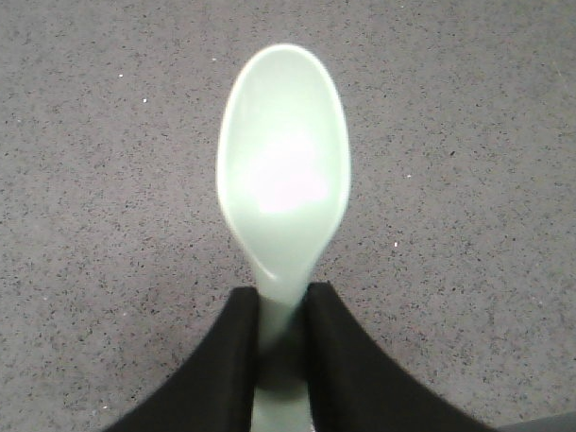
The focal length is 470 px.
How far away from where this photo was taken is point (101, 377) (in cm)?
35.8

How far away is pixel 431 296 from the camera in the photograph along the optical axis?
40.9 cm

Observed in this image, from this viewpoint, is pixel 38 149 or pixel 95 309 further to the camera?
pixel 38 149

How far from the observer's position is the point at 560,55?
524mm

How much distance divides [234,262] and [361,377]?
328mm

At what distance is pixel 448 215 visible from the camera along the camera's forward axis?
1.439 feet

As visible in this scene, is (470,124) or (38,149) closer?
(38,149)

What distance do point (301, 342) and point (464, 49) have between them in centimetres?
49.0

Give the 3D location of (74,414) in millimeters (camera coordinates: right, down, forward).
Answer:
(-156, 145, 348)

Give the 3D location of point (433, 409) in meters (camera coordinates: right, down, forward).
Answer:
(0.021, 0.028, 0.069)

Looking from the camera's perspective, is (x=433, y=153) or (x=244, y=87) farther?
(x=433, y=153)

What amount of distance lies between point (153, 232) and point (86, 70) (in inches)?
7.24

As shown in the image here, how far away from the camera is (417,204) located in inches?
17.31

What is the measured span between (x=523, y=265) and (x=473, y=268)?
0.05 meters

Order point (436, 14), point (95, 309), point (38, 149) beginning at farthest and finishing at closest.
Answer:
point (436, 14), point (38, 149), point (95, 309)

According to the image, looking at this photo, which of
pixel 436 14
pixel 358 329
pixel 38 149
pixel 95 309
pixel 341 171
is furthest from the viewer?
pixel 436 14

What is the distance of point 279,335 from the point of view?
114 millimetres

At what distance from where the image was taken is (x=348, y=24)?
0.51 m

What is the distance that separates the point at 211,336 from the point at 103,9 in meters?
0.49

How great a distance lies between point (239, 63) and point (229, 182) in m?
0.40

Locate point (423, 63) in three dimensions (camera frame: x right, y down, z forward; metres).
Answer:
(0.145, -0.163, 0.501)

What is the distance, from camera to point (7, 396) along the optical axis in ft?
1.14

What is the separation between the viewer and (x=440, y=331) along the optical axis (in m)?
0.40
